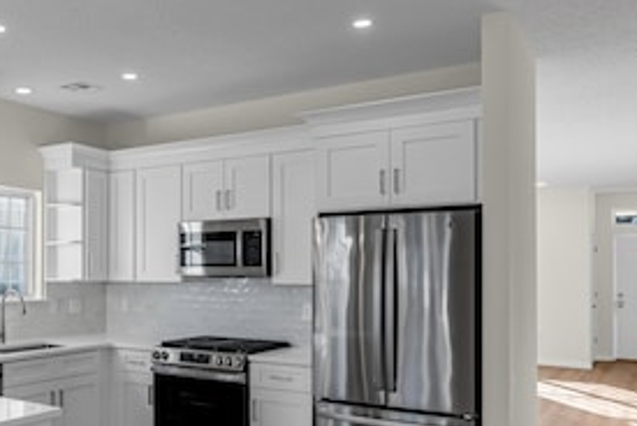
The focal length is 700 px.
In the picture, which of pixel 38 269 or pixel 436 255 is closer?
pixel 436 255

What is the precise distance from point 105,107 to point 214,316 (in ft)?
6.19

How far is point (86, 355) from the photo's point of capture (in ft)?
16.0

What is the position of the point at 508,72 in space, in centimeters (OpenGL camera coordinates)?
(92, 70, -395)

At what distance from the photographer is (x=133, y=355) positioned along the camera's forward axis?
5.04 m

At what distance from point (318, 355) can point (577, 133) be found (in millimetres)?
3895

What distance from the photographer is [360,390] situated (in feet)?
13.6

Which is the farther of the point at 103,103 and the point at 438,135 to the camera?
the point at 103,103

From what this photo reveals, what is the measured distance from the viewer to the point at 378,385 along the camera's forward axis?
408 cm

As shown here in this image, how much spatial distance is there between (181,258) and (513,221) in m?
2.38

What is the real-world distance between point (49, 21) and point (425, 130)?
215 centimetres

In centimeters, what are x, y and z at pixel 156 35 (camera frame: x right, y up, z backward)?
(-93, 100, -393)

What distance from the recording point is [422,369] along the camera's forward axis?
397cm

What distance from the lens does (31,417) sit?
8.04ft

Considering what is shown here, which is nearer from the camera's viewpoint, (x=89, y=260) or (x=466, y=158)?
(x=466, y=158)

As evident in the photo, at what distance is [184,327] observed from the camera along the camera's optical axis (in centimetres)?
554

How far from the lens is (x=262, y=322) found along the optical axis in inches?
207

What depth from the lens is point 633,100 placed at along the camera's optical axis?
588 centimetres

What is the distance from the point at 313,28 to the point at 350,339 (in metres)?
1.76

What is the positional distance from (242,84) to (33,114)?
1725 millimetres

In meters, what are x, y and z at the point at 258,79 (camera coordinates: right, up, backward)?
(-0.45, 0.92, -4.98)
